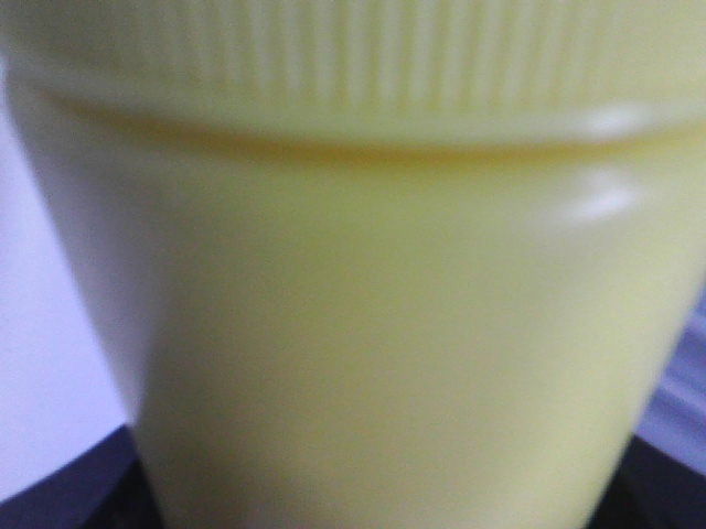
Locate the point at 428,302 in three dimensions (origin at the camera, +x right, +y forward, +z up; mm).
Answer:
(10, 71, -7)

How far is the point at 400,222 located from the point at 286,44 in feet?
0.221

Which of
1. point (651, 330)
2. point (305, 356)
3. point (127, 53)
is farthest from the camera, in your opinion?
point (651, 330)

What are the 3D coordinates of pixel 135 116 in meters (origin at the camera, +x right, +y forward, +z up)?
(-0.050, 0.127, 0.031)

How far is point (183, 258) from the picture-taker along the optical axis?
0.078 metres

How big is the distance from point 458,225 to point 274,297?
45 mm

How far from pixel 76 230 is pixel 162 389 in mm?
95

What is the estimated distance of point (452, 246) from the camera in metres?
0.086

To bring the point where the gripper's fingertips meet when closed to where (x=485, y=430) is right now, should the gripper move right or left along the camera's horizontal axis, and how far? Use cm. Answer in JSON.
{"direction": "right", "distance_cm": 1.8}

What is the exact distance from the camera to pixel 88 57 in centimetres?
13.0

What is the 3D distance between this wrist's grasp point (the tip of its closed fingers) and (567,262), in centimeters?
5.7

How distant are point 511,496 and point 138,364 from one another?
0.159ft

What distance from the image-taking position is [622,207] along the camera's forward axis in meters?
0.164

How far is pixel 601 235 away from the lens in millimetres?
150

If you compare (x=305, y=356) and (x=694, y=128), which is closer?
(x=305, y=356)

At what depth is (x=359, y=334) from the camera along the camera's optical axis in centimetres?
6.4

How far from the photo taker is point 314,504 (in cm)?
6.0

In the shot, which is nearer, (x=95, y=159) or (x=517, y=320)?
(x=517, y=320)

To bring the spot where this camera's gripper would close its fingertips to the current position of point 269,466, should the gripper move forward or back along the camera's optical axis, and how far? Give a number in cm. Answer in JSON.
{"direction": "back", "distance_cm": 4.3}

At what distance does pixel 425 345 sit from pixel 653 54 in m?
0.155

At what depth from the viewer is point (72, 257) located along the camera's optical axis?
153mm

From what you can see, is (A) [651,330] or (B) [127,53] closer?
(B) [127,53]

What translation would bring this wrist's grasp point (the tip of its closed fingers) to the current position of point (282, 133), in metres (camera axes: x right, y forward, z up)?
(-0.019, 0.013, 0.060)

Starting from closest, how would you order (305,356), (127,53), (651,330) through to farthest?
1. (305,356)
2. (127,53)
3. (651,330)

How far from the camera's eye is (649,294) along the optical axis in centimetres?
16.4

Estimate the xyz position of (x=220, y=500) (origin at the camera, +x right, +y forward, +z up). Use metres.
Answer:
(-0.016, 0.067, -0.030)
